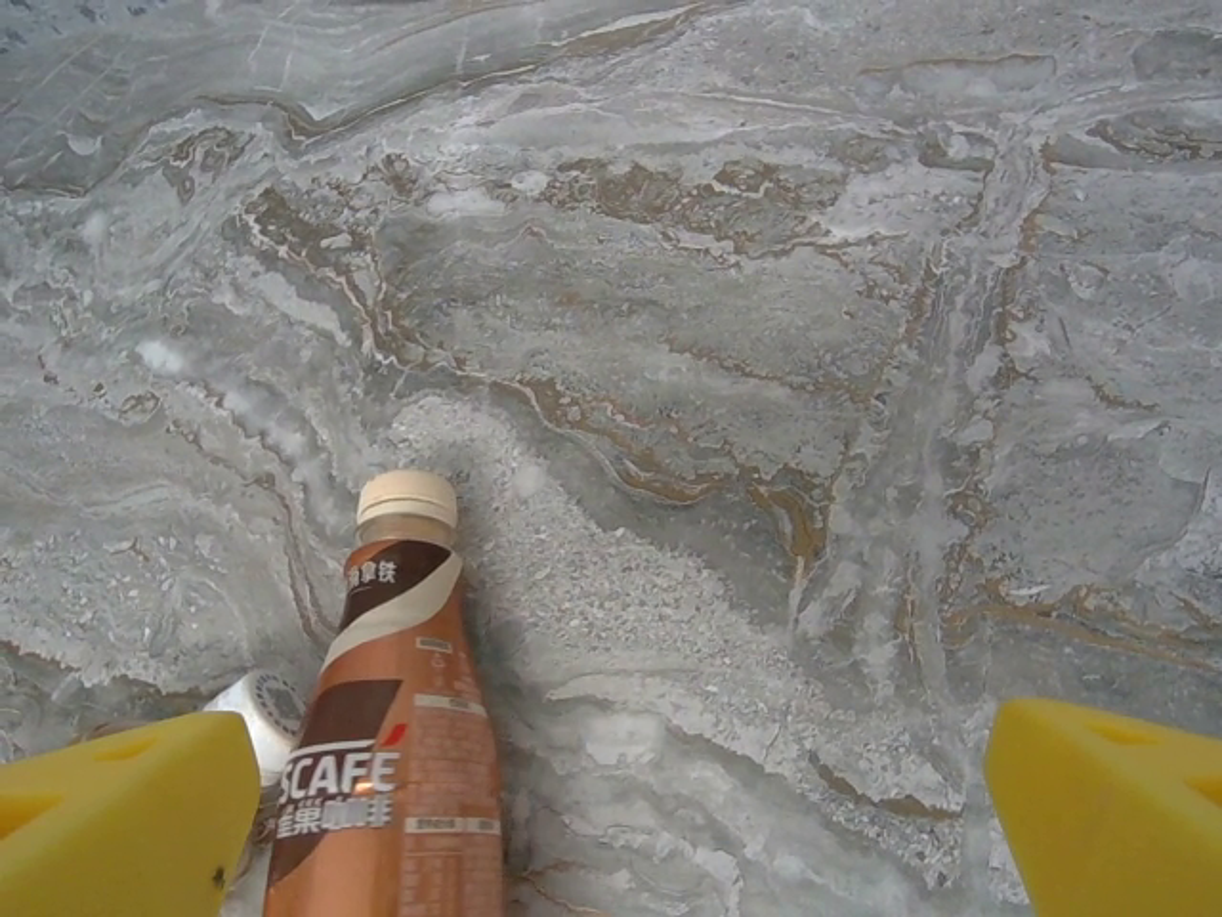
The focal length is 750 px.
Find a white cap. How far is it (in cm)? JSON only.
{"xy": [396, 491], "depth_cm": 24.7}
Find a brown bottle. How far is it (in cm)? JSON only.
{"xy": [388, 816], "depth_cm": 18.0}
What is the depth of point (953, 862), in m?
0.190
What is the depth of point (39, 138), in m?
0.435
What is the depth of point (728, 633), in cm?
22.7
